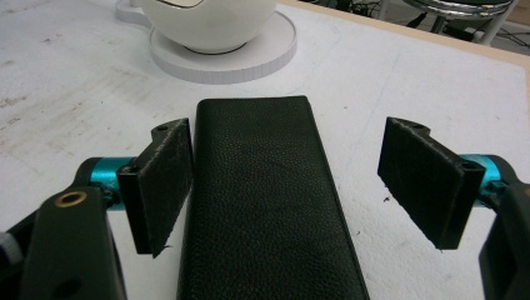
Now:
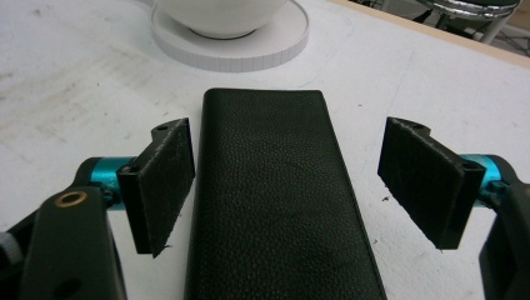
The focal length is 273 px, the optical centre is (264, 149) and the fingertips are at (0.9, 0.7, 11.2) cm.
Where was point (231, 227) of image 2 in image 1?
[220, 222]
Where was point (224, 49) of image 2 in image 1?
[216, 63]
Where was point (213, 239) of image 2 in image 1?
[203, 233]
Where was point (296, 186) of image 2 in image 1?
[281, 184]
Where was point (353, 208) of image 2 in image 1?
[334, 201]
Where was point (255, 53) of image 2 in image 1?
[245, 64]
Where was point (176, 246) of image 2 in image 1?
[175, 246]
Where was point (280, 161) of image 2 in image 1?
[266, 162]
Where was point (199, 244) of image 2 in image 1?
[191, 238]
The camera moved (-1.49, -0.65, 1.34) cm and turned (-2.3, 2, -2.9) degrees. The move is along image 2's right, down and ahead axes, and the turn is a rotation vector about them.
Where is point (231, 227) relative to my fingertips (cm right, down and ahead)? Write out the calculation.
Match in image 1: (220, 222)
Lens distortion: small
Without the rotation = (220, 222) rotated by (2.3, -2, 2.9) degrees = (207, 208)
Disparity in x = 207 - 231 = -24 px
Pixels from centre = 207 - 264 = -57 px
Depth = (focal length × move right - pixels from centre × move ahead) / disparity = (273 × (-1.49) - (-57) × 1.34) / (-24) = (-406.77 - (-76.38)) / (-24) = -330.39 / (-24) = 13.8 cm
Right of the camera = (x - centre x) × depth / focal length = (231 - 264) × 13.8 / 273 = -1.7 cm
Down from the camera = (y - centre y) × depth / focal length = (227 - 149) × 13.8 / 273 = 3.9 cm
Offset = (right, down, depth) - fingertips = (-1.7, 3.9, 13.8) - (0.9, 0.7, 11.2) = (-2.6, 3.2, 2.6) cm
Would closing now pinch that exact spot? no
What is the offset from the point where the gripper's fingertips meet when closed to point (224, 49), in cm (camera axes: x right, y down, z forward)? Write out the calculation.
Match in image 1: (216, 63)
Lens distortion: small
Without the rotation = (216, 63) rotated by (2.3, -2, 2.9) degrees = (210, 48)
Disparity in x = 210 - 224 = -14 px
Pixels from centre = 210 - 264 = -54 px
Depth = (focal length × move right - pixels from centre × move ahead) / disparity = (273 × (-1.49) - (-54) × 1.34) / (-14) = (-406.77 - (-72.36)) / (-14) = -334.41 / (-14) = 23.9 cm
Right of the camera = (x - centre x) × depth / focal length = (224 - 264) × 23.9 / 273 = -3.5 cm
Down from the camera = (y - centre y) × depth / focal length = (49 - 149) × 23.9 / 273 = -8.8 cm
Offset = (right, down, depth) - fingertips = (-3.5, -8.8, 23.9) - (0.9, 0.7, 11.2) = (-4.4, -9.5, 12.7) cm
Would closing now pinch that exact spot? no
